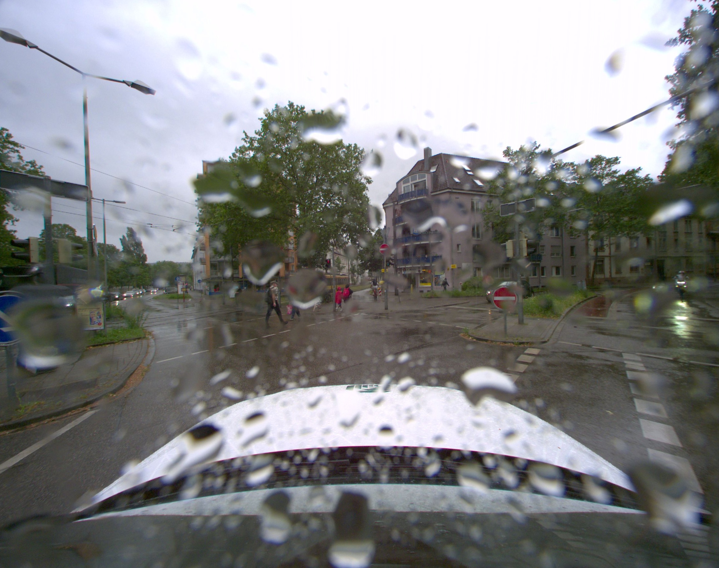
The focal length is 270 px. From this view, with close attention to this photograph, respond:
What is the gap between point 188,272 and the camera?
109 feet

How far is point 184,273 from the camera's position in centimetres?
3304

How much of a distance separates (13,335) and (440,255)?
3231cm

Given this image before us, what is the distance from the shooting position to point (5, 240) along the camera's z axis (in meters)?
21.3

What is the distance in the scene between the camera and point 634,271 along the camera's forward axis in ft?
139

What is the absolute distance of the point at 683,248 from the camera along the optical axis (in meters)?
46.7

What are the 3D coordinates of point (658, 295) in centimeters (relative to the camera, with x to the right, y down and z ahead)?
(2191, 94, 2001)

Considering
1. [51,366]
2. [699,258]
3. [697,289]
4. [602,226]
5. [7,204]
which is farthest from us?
[699,258]

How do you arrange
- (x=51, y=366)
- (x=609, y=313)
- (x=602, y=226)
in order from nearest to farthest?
(x=51, y=366), (x=609, y=313), (x=602, y=226)

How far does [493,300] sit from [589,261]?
143ft

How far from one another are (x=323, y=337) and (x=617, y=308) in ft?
45.7

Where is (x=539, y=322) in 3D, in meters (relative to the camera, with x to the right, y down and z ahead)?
(4.37, 0.99, 6.73)

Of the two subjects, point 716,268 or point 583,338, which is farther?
point 716,268

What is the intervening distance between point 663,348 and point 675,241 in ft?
204

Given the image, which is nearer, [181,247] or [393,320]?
[393,320]

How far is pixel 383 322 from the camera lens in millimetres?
9875

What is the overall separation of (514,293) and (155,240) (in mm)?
37483

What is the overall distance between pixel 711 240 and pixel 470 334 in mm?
74844

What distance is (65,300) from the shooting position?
148 inches

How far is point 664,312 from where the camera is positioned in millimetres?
10986

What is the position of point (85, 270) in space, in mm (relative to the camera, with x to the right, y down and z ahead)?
(-4048, -164, 3898)

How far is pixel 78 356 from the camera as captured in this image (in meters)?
3.73

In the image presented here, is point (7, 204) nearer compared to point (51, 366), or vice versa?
point (51, 366)
